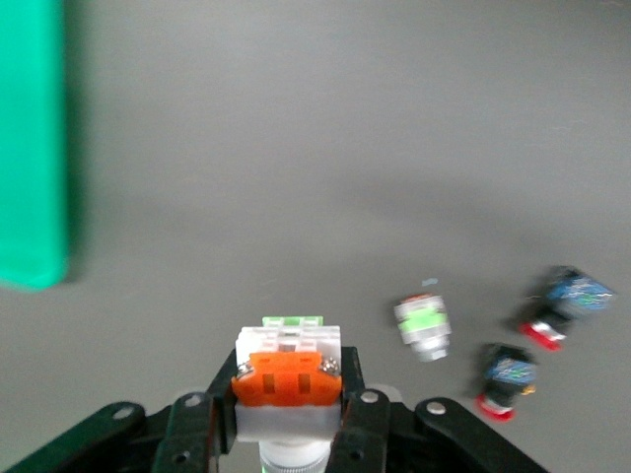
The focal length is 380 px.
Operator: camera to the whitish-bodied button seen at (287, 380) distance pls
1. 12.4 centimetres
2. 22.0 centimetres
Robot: 1
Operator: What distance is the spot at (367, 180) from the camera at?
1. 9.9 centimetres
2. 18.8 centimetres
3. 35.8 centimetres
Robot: 3
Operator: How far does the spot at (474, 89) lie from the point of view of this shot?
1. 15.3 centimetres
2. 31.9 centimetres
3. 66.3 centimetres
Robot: 2
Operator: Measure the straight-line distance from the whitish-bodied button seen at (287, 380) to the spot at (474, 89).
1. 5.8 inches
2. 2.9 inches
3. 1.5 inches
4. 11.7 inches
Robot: 4
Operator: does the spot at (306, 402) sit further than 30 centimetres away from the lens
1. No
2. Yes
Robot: 1
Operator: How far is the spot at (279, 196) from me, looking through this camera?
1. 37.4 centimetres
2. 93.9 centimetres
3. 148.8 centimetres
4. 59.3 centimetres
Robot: 1
